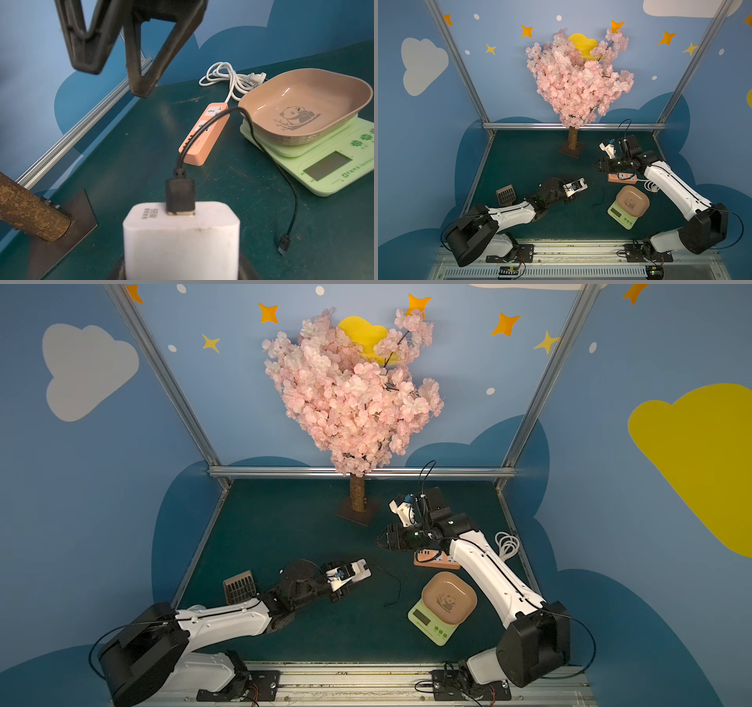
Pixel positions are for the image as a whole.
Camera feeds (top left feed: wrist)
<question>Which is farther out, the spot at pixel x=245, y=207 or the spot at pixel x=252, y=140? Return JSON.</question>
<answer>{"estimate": "spot at pixel x=252, y=140"}</answer>
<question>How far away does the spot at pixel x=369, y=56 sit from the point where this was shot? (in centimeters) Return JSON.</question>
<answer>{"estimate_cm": 37.7}</answer>
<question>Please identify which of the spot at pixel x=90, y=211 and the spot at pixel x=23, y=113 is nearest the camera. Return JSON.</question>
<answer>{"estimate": "spot at pixel x=90, y=211"}</answer>
